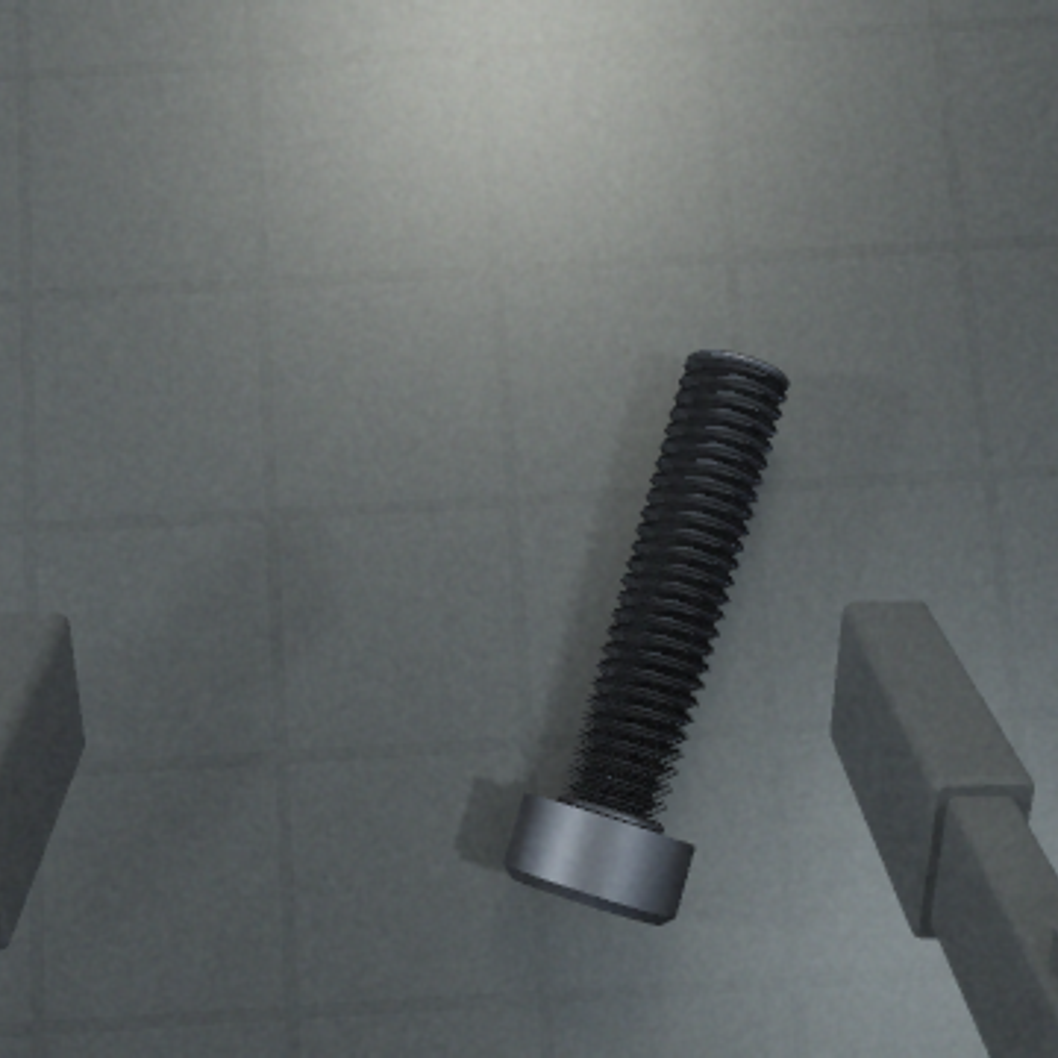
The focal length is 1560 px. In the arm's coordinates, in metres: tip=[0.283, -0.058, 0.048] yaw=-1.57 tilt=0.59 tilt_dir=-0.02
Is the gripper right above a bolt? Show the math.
Bolt: at (656, 650)
Spot straight below the gripper: (446, 726)
Gap right in the picture ≈ 0.036 m
Gap up in the picture ≈ 0.012 m
Picture right, in the arm's axes = (cos(yaw), sin(yaw)) = (cos(-1.57), sin(-1.57)) = (0.001, -1.000)
Picture up, in the arm's axes = (-sin(yaw), cos(yaw)) = (1.000, 0.001)
Move = gap right * picture right + gap up * picture up = 0.036 * (0.001, -1.000) + 0.012 * (1.000, 0.001) = (0.012, -0.036) m
New position = tip + move = (0.283, -0.058) + (0.012, -0.036) = (0.295, -0.094) m
Length of the move = sqrt(0.012^2 + (-0.036)^2) = 0.038 m
Lined up (within 0.02 m)? 0.038 >= 0.02, so no
